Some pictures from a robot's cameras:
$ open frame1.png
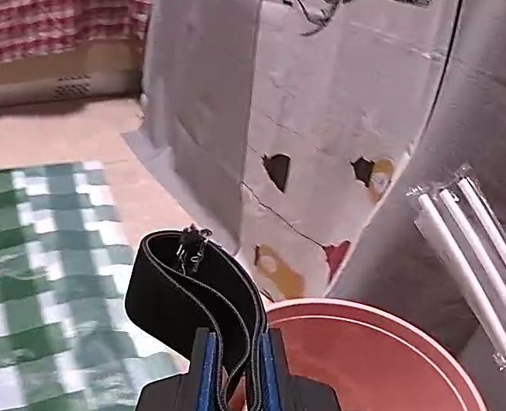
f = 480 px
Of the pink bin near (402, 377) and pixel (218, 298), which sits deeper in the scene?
The pink bin near (402, 377)
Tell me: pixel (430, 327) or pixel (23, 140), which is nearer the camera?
Pixel (430, 327)
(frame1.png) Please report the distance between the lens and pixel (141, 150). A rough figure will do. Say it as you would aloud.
One hundred twelve centimetres
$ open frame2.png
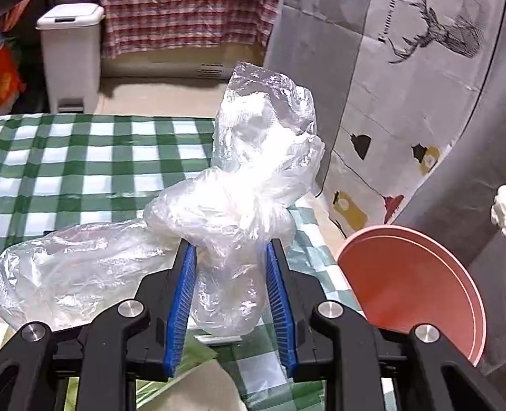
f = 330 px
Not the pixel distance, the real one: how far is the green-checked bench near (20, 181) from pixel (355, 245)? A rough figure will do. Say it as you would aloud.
Forty-three centimetres
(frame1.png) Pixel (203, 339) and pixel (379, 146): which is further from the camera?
Pixel (379, 146)
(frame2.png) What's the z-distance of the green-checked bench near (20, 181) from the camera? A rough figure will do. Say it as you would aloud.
Thirty-one centimetres
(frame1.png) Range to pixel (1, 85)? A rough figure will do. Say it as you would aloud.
One hundred eleven centimetres
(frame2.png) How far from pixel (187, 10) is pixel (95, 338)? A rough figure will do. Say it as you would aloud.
One hundred seventeen centimetres
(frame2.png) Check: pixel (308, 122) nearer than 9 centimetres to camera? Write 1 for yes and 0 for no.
0
